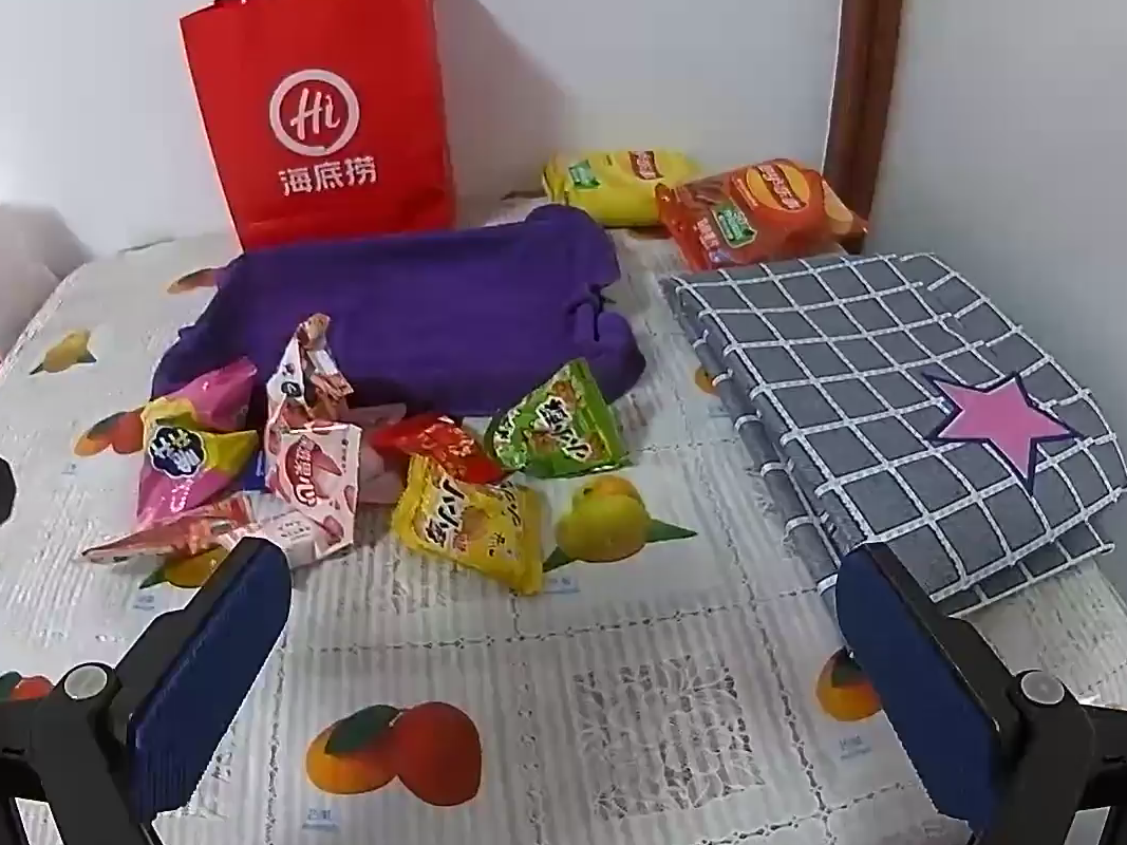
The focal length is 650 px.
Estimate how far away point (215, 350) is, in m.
0.461
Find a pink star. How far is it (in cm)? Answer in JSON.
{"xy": [1000, 414], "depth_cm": 36.7}
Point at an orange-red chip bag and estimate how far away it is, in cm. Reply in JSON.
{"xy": [776, 209], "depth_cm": 57.1}
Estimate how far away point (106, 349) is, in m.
0.510
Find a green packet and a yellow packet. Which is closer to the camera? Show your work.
Green packet: at (560, 433), depth ≈ 37.0 cm
Yellow packet: at (484, 528), depth ≈ 31.8 cm
Depths: 31.8 < 37.0
Closer to the camera: yellow packet
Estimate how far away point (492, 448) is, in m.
0.378
